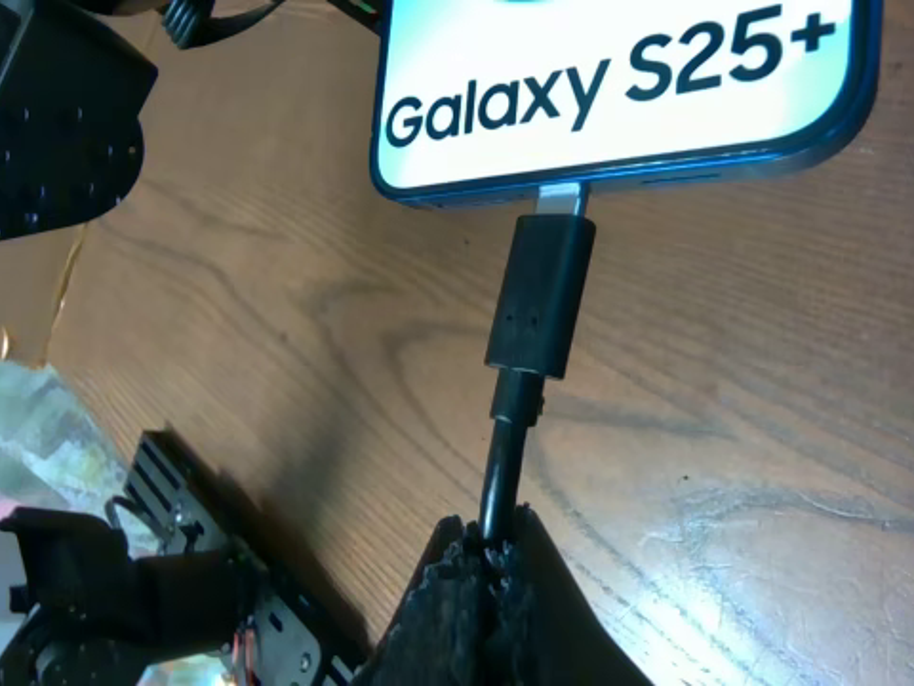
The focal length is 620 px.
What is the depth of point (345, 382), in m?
0.407
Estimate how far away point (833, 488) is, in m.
0.231
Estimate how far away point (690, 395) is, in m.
0.270
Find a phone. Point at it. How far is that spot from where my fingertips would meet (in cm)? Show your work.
Where the fingertips would meet: pixel (470, 567), depth ≈ 9.5 cm
Phone: pixel (606, 94), depth ≈ 8.0 cm
Ahead = object depth - fingertip depth = 8.0 - 9.5 = -1.5 cm
Right of the fingertips ≈ 1.8 cm
Down from the fingertips ≈ -6.7 cm
Total distance = sqrt(ahead^2 + right^2 + down^2) = sqrt((-1.5)^2 + 1.8^2 + (-6.7)^2) = 7.1 cm
